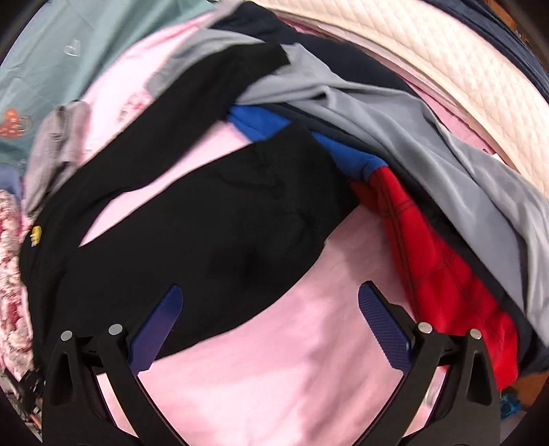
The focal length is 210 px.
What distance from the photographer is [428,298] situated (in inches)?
4.07

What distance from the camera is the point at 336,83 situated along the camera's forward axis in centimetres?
15.2

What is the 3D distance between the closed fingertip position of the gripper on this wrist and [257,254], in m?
0.033

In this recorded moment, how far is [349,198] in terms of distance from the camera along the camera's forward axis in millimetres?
155

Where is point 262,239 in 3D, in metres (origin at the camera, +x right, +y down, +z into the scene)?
(-0.007, 0.012, 0.159)

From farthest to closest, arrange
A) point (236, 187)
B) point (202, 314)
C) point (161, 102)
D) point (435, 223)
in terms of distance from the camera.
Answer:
point (161, 102) → point (236, 187) → point (202, 314) → point (435, 223)

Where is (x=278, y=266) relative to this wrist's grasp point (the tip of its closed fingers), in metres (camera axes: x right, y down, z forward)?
(0.004, -0.005, 0.023)

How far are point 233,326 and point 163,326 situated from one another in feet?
0.248

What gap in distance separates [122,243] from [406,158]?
0.279 meters

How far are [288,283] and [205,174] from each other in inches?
4.99

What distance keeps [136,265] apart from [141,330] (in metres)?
0.142

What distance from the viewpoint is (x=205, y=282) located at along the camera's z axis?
159 millimetres

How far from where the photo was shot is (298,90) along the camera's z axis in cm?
16.8

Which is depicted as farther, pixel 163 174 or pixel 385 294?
pixel 163 174

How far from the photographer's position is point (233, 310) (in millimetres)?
151

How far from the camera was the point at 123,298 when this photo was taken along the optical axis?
0.557ft

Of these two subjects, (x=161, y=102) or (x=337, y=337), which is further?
(x=161, y=102)

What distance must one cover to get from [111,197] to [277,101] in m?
0.240

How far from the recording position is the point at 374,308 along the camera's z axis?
0.289 feet

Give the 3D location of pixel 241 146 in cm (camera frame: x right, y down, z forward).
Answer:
(-3.2, -7.9, 20.5)

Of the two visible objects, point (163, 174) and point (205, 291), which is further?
point (163, 174)

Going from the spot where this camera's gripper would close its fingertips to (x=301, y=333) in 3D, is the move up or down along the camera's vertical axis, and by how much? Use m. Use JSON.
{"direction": "down", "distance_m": 0.043}

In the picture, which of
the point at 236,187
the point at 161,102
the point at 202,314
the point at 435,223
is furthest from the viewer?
the point at 161,102

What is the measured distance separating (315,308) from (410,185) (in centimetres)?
11.0

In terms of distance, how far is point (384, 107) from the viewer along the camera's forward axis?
141mm

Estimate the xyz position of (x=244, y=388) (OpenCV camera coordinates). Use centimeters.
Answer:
(-2.1, 13.0, 12.8)

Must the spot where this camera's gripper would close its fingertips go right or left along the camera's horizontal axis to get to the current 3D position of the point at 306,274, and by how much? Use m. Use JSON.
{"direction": "right", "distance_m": 0.024}
